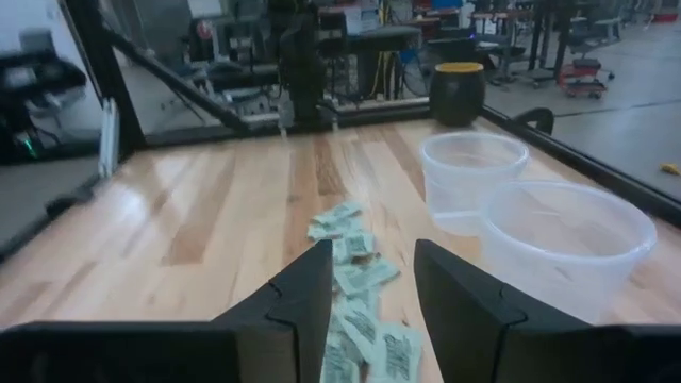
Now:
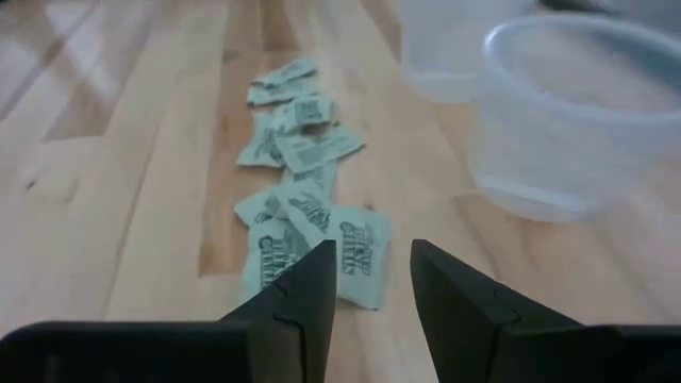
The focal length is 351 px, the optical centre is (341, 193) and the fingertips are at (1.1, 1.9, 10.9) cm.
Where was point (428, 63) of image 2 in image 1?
[445, 205]
